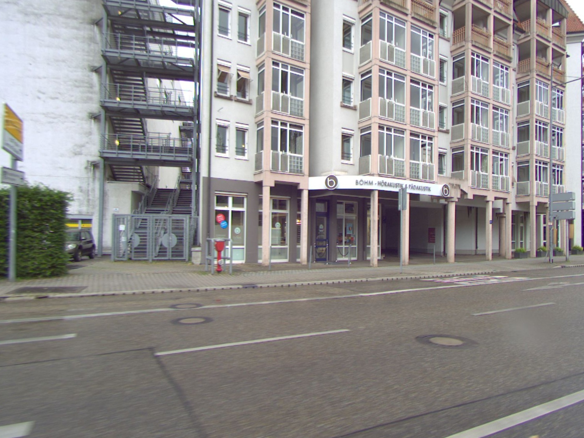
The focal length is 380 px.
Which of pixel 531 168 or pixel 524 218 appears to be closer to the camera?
pixel 531 168

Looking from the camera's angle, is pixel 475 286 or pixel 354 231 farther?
pixel 354 231

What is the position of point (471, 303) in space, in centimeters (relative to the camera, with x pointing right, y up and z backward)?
(416, -188, -867)

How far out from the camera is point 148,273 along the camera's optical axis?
13.1 m

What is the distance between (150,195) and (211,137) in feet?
38.4

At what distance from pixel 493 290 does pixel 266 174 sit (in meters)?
10.9

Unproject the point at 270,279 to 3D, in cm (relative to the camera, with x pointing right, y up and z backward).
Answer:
(-75, -203, -1329)

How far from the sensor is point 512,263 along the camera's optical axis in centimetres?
2069

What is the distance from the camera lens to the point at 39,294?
9711mm

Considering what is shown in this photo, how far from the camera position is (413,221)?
30.0 metres

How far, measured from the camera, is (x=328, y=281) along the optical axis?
525 inches

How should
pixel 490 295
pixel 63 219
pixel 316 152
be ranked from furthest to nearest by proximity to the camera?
pixel 316 152, pixel 63 219, pixel 490 295

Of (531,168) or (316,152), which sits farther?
(531,168)

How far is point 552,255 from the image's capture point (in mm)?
25658

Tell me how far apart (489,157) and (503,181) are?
207 cm

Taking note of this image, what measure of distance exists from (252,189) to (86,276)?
8.78 metres

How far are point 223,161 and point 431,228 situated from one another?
1792 cm

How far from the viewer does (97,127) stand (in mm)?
24230

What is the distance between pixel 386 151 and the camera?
2078 cm

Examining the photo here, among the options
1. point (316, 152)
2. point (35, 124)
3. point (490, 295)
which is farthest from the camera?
point (35, 124)

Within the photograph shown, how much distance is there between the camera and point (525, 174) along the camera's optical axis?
28.8m

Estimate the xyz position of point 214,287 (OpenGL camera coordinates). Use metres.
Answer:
(-2.35, -1.99, -11.51)

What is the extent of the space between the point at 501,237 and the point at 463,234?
263cm
